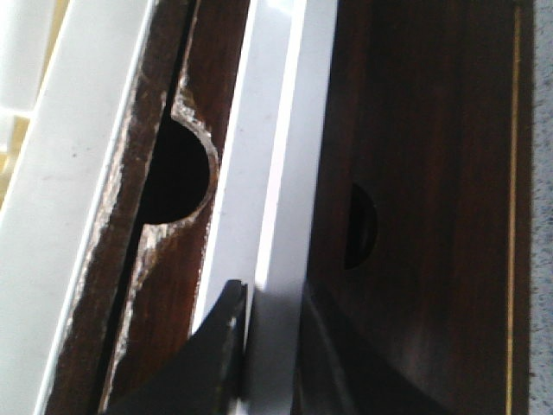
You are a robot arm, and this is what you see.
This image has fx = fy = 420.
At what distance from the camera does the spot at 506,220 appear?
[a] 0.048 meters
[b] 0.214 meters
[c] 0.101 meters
b
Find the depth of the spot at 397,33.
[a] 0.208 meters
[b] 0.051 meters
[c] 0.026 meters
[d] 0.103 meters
a
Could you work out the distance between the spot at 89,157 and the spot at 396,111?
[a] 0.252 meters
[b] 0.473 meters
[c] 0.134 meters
c
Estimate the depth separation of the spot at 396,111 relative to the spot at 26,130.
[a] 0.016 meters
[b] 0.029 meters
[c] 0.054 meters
c
